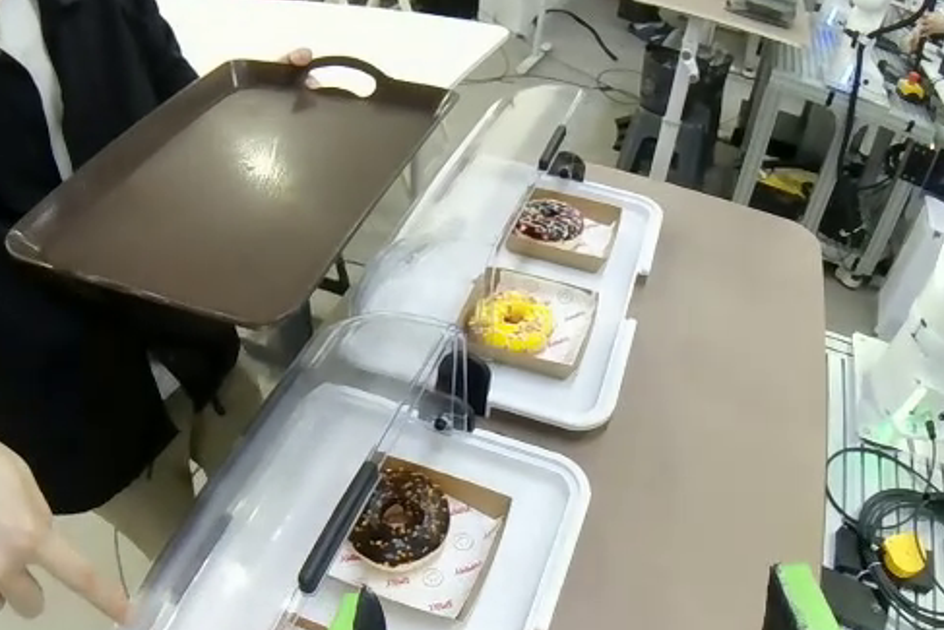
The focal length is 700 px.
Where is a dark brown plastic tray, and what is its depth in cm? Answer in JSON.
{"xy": [218, 212], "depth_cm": 50.6}
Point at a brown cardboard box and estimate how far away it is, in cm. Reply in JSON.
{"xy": [559, 359], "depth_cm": 76.8}
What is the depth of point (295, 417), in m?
0.663
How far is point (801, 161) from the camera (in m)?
2.763
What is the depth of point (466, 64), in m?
1.343
